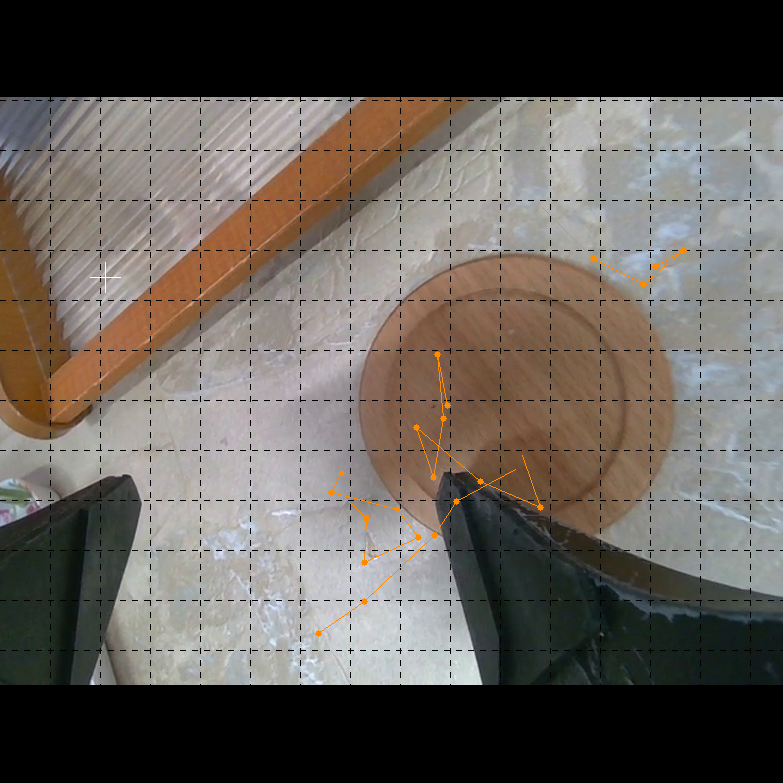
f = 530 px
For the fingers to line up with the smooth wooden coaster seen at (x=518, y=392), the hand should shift 6.7 centimetres to the right.
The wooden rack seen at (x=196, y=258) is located 9.2 centimetres from the end effector's fingertips.
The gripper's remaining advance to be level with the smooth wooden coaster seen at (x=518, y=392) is 2.4 centimetres.
